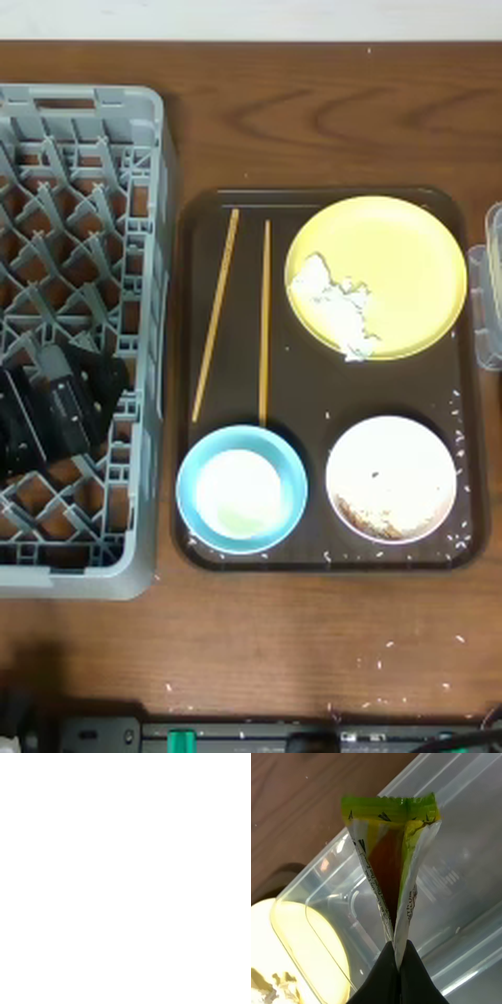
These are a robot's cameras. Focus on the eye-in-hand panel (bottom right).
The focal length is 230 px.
Operator: How far does the camera sit from the green-yellow snack wrapper at (393, 857)?
Robot: roughly 0.090 m
Operator: Tell me whether the spot at pixel (404, 883) is closer to the camera than the spot at pixel (436, 933). Answer yes or no.
Robot: yes
Operator: What's the distance to the spot at pixel (390, 947) from the camera position?
Robot: roughly 0.086 m
